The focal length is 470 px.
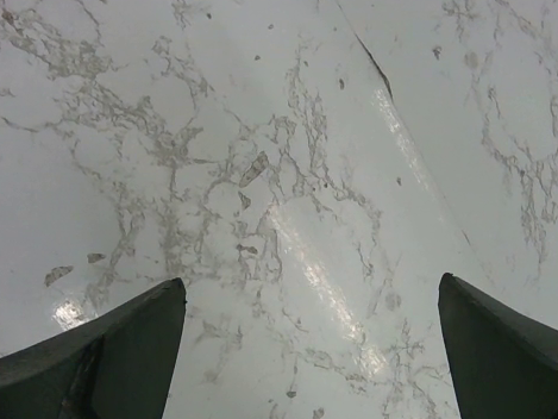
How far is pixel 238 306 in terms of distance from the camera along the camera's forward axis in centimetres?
29.3

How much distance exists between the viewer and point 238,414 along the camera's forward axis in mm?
290

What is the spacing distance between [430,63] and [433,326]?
19.5cm

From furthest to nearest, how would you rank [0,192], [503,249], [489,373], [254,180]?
1. [503,249]
2. [254,180]
3. [0,192]
4. [489,373]

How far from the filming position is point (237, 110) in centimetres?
29.7

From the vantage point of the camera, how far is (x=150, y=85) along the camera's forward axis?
0.927ft

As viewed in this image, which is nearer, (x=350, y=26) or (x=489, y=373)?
(x=489, y=373)

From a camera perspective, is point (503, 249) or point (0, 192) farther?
point (503, 249)

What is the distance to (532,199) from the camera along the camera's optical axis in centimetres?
36.8

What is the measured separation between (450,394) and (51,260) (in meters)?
0.288

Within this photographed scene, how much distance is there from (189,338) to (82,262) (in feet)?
0.247

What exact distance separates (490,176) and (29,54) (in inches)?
12.58

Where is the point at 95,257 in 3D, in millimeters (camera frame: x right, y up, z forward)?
(-103, -27, 270)

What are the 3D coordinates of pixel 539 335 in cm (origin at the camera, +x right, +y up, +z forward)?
(5.3, -2.6, 9.0)

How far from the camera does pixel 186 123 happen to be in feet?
0.943

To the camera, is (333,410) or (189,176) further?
(333,410)

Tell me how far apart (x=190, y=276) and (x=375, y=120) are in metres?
0.164

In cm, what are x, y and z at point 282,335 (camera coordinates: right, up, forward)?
(0.2, -8.2, 30.1)

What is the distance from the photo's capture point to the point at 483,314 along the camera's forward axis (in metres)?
0.104

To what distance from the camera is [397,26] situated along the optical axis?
334 mm

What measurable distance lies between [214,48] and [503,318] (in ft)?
0.810

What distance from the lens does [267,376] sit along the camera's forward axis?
0.972 feet

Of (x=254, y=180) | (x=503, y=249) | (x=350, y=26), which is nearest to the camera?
(x=254, y=180)
